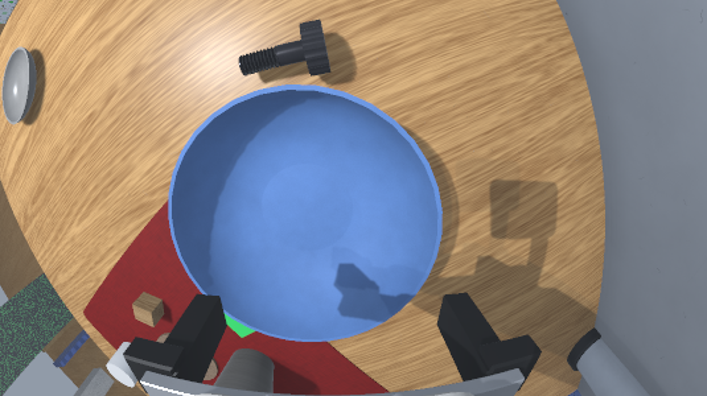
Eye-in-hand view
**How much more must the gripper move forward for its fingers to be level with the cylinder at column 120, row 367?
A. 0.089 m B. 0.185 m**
A. 0.089 m

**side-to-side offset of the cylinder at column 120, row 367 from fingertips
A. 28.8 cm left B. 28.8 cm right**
A. 28.8 cm left

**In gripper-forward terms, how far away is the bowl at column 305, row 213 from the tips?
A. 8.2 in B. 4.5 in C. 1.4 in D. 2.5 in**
B. 4.5 in

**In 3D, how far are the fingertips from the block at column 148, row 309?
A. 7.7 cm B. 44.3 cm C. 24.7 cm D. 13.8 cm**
C. 24.7 cm

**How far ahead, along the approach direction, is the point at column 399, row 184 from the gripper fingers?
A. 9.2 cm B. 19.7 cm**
A. 9.2 cm

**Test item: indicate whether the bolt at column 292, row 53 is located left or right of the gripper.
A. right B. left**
B. left

